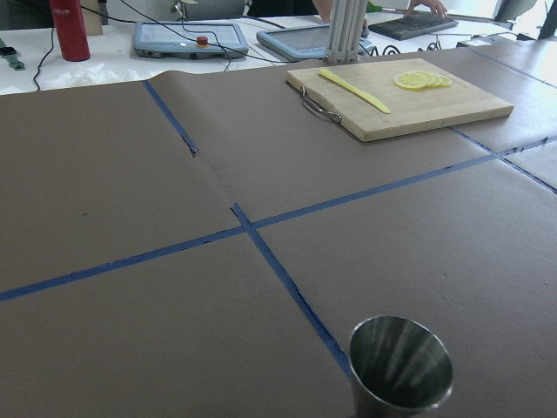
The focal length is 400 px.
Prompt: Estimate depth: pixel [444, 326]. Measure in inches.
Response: Around 13.5 inches.

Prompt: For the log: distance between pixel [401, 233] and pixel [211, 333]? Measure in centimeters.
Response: Around 22.9 centimeters.

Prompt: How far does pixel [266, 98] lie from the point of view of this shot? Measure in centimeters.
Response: Around 66.4 centimeters.

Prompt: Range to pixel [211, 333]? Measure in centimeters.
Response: Around 31.7 centimeters.

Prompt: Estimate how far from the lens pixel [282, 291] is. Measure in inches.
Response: Around 14.0 inches.

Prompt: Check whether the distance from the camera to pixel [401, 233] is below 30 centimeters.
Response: No.

